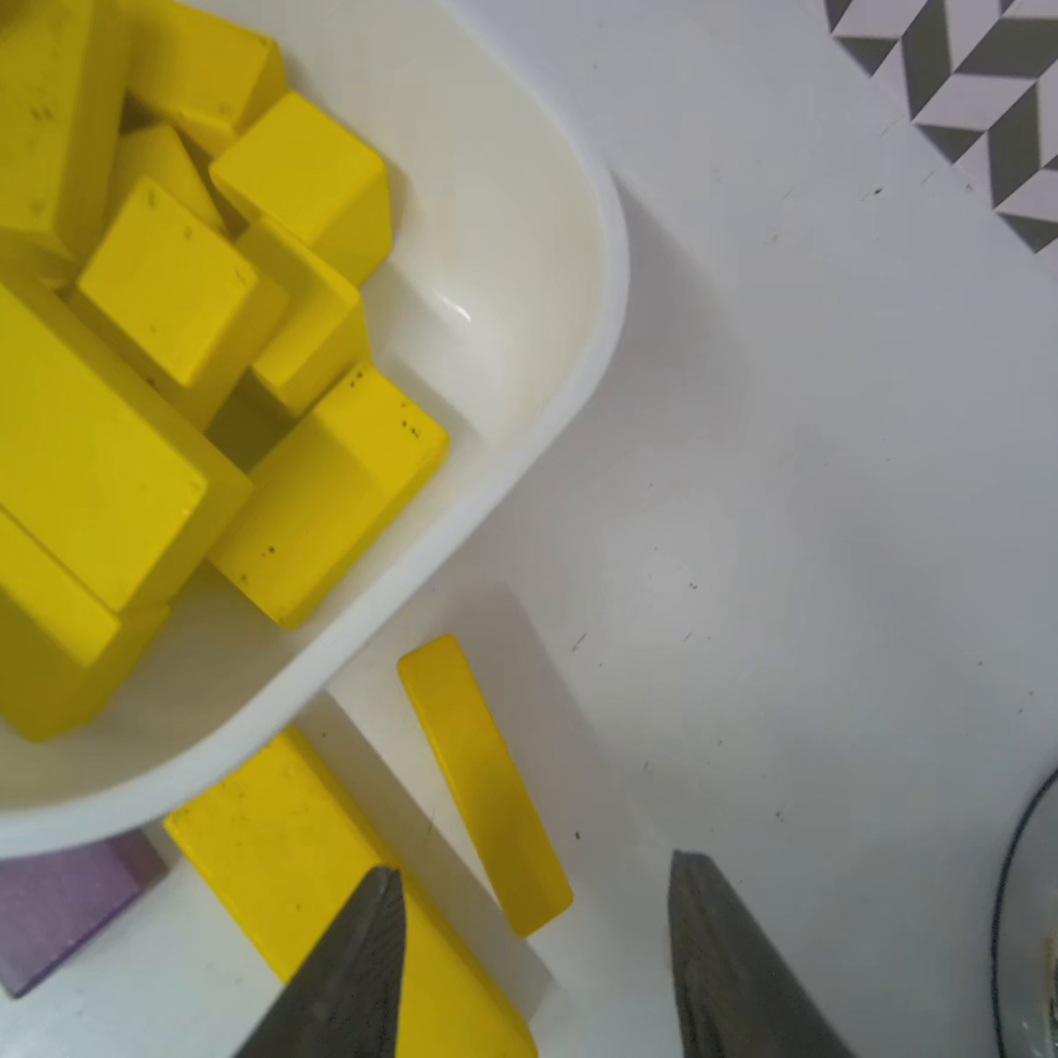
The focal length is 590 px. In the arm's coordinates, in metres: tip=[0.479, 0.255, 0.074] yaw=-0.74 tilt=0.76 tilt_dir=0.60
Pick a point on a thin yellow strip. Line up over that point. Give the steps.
Thin yellow strip: at (480, 778)
Spot straight below the gripper: (474, 840)
Offset right in the picture ≈ 0.001 m
Offset up in the picture ≈ 0.012 m
Picture right, in the arm's axes = (cos(yaw), sin(yaw)) = (cos(-0.74), sin(-0.74)) = (0.738, -0.674)
Picture up, in the arm's axes = (-sin(yaw), cos(yaw)) = (0.674, 0.738)
Move = offset right × picture right + offset up × picture up = 0.001 × (0.738, -0.674) + 0.012 × (0.674, 0.738) = (0.009, 0.008) m
Target = tip + move = (0.479, 0.255) + (0.009, 0.008) = (0.488, 0.263) m
Length of the move = √(0.009² + 0.008²) = 0.012 m
Already lined up (within 0.02 m)? 0.012 < 0.02, so yes
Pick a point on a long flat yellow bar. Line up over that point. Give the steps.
Long flat yellow bar: at (286, 843)
Spot straight below the gripper: (474, 840)
Offset right in the picture ≈ -0.042 m
Offset up in the picture ≈ 0.000 m
Picture right, in the arm's axes = (cos(yaw), sin(yaw)) = (cos(-0.74), sin(-0.74)) = (0.738, -0.674)
Picture up, in the arm's axes = (-sin(yaw), cos(yaw)) = (0.674, 0.738)
Move = offset right × picture right + offset up × picture up = -0.042 × (0.738, -0.674) + 0.000 × (0.674, 0.738) = (-0.031, 0.028) m
Target = tip + move = (0.479, 0.255) + (-0.031, 0.028) = (0.448, 0.283) m
Length of the move = √((-0.031)² + 0.028²) = 0.042 m
Already lined up (within 0.02 m)? 0.042 ≥ 0.02, so no
